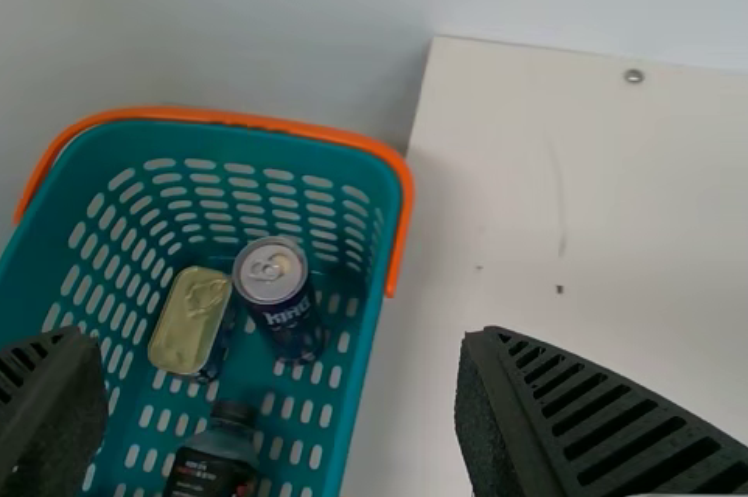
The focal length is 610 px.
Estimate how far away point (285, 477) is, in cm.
52.8
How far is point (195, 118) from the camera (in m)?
0.47
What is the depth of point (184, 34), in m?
0.60
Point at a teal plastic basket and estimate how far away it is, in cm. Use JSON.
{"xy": [140, 196], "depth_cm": 52.3}
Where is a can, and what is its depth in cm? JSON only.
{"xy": [271, 278], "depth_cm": 43.7}
